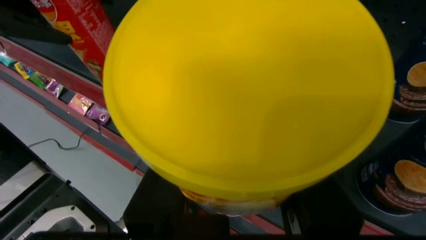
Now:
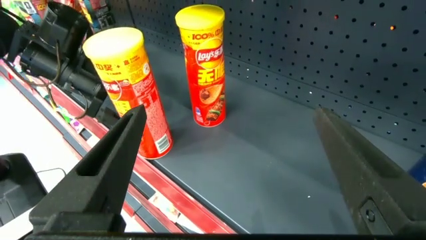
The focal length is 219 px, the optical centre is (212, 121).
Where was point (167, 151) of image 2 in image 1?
hidden
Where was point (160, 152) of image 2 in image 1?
hidden
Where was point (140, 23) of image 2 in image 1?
out of view
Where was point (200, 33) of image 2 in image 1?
out of view
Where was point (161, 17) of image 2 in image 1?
out of view
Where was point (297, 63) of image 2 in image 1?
out of view
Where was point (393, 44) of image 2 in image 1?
out of view
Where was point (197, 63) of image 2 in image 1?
out of view
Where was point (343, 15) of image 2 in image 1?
out of view
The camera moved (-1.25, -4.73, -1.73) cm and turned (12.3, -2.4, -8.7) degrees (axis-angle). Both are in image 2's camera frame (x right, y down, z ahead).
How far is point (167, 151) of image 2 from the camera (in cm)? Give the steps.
In image 1: hidden, so can't triangulate
Depth by eye ≈ 39.7 cm
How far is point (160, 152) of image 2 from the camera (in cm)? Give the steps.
In image 1: hidden, so can't triangulate
Depth by eye ≈ 37.8 cm
